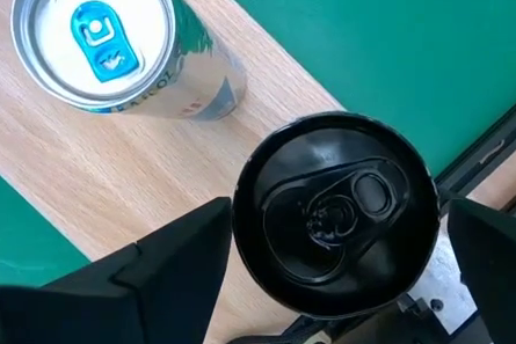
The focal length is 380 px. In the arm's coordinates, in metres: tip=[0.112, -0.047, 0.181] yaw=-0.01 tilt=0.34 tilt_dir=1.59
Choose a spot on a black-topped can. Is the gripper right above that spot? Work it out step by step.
Black-topped can: pixel (336, 212)
Spot straight below the gripper: (345, 214)
Offset right in the image: about -0.003 m
Offset up in the image: about 0.002 m
Image right, in the arm's axes = (cos(yaw), sin(yaw)) = (cos(-0.01), sin(-0.01)) = (1.000, -0.010)
Image up, in the arm's axes = (-sin(yaw), cos(yaw)) = (0.010, 1.000)
Move = offset right * image right + offset up * image up = -0.003 * (1.000, -0.010) + 0.002 * (0.010, 1.000) = (-0.003, 0.002) m
Target = tip + move = (0.112, -0.047) + (-0.003, 0.002) = (0.109, -0.045) m
Distance to move = sqrt((-0.003)^2 + 0.002^2) = 0.004 m
Lined up (within 0.02 m)? 0.004 < 0.02, so yes
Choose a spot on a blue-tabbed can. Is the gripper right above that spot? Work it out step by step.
Blue-tabbed can: pixel (95, 26)
Spot straight below the gripper: (345, 214)
Offset right in the image: about -0.079 m
Offset up in the image: about 0.058 m
Image right, in the arm's axes = (cos(yaw), sin(yaw)) = (cos(-0.01), sin(-0.01)) = (1.000, -0.010)
Image up, in the arm's axes = (-sin(yaw), cos(yaw)) = (0.010, 1.000)
Move = offset right * image right + offset up * image up = -0.079 * (1.000, -0.010) + 0.058 * (0.010, 1.000) = (-0.078, 0.059) m
Target = tip + move = (0.112, -0.047) + (-0.078, 0.059) = (0.034, 0.012) m
Distance to move = sqrt((-0.078)^2 + 0.059^2) = 0.098 m
Lined up (within 0.02 m)? 0.098 >= 0.02, so no
